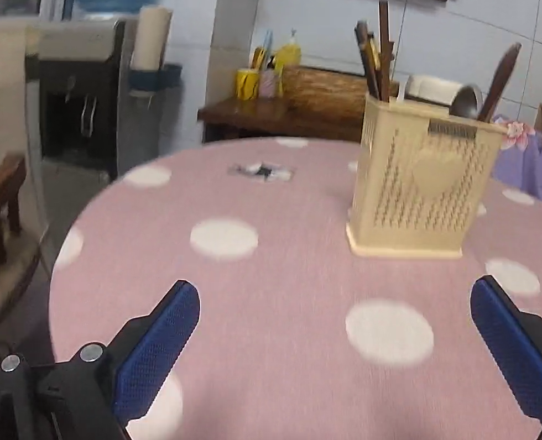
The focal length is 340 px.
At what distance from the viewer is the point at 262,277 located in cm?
30.0

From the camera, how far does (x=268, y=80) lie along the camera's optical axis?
116.5 cm

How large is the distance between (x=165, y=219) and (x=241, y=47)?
3.318ft

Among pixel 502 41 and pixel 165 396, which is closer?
pixel 165 396

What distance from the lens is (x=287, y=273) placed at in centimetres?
30.8

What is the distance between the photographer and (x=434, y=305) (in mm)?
272

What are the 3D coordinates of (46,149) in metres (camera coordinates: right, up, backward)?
(-0.717, 0.190, -0.877)

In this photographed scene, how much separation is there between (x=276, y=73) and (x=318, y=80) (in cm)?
33.2

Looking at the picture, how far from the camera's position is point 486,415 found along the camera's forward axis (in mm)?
164

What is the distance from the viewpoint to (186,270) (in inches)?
11.74

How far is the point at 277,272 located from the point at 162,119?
91.0 centimetres

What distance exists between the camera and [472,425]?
160mm

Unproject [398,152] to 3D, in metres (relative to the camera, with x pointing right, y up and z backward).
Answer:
(0.113, 0.060, -0.283)

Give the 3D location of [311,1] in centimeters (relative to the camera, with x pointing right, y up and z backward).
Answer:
(12.7, 84.8, -112.2)

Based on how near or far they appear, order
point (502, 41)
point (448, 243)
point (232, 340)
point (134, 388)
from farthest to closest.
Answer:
point (502, 41), point (448, 243), point (232, 340), point (134, 388)

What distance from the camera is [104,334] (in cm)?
21.8

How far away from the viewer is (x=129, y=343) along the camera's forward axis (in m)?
0.081

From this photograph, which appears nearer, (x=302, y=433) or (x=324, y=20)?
(x=302, y=433)

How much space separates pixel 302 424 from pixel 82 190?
0.937 metres

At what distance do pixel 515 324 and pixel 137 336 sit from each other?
0.102 metres

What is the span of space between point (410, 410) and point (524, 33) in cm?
150.7

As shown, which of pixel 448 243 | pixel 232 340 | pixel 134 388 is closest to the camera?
pixel 134 388
